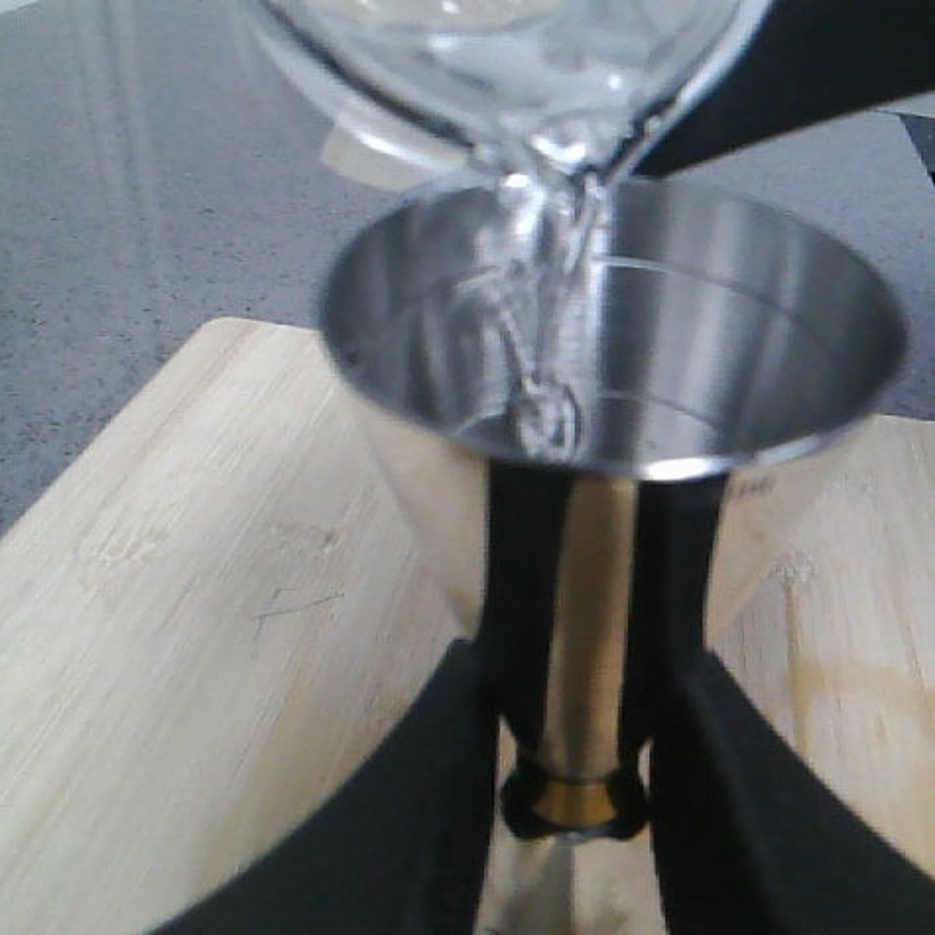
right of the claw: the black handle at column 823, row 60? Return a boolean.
True
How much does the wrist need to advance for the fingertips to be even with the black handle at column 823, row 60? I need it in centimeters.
About 0.5 cm.
